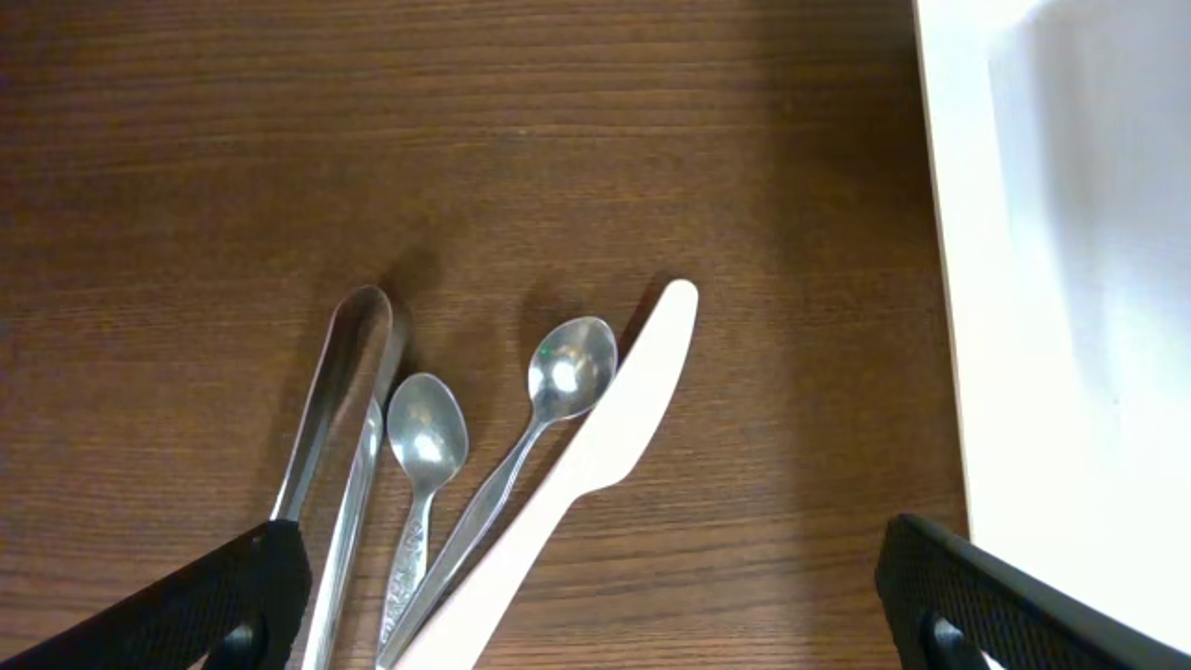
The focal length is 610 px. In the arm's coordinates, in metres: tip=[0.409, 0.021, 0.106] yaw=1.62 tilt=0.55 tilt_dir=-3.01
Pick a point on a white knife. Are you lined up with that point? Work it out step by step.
White knife: at (609, 443)
Spot straight below the gripper: (608, 466)
Gap right in the picture ≈ -0.001 m
Gap up in the picture ≈ 0.008 m
Picture right, in the arm's axes = (cos(yaw), sin(yaw)) = (cos(1.62), sin(1.62)) = (-0.049, 0.999)
Picture up, in the arm's axes = (-sin(yaw), cos(yaw)) = (-0.999, -0.049)
Move = gap right * picture right + gap up * picture up = -0.001 * (-0.049, 0.999) + 0.008 * (-0.999, -0.049) = (-0.008, -0.001) m
Goal = tip + move = (0.409, 0.021) + (-0.008, -0.001) = (0.401, 0.020) m
Distance to move = sqrt((-0.008)^2 + (-0.001)^2) = 0.008 m
Lined up (within 0.02 m)? 0.008 < 0.02, so yes
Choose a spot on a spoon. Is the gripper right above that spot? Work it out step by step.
Spoon: at (428, 428)
Spot straight below the gripper: (608, 466)
Gap right in the picture ≈ -0.058 m
Gap up in the picture ≈ 0.012 m
Picture right, in the arm's axes = (cos(yaw), sin(yaw)) = (cos(1.62), sin(1.62)) = (-0.049, 0.999)
Picture up, in the arm's axes = (-sin(yaw), cos(yaw)) = (-0.999, -0.049)
Move = gap right * picture right + gap up * picture up = -0.058 * (-0.049, 0.999) + 0.012 * (-0.999, -0.049) = (-0.009, -0.059) m
Goal = tip + move = (0.409, 0.021) + (-0.009, -0.059) = (0.400, -0.038) m
Distance to move = sqrt((-0.009)^2 + (-0.059)^2) = 0.060 m
Lined up (within 0.02 m)? 0.060 >= 0.02, so no
